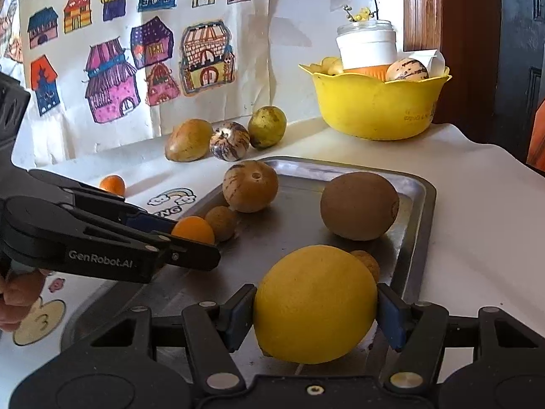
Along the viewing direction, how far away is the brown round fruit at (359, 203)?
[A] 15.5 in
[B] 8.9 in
B
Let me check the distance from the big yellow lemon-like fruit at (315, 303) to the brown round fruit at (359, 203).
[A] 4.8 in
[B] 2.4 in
A
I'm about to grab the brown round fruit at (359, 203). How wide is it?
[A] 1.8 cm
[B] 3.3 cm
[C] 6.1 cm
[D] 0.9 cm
C
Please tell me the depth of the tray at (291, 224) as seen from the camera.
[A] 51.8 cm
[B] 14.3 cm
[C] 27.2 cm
C
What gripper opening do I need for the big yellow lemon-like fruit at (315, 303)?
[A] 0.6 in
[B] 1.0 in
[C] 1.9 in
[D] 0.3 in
C
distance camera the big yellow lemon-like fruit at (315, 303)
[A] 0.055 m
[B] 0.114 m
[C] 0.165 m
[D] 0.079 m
B
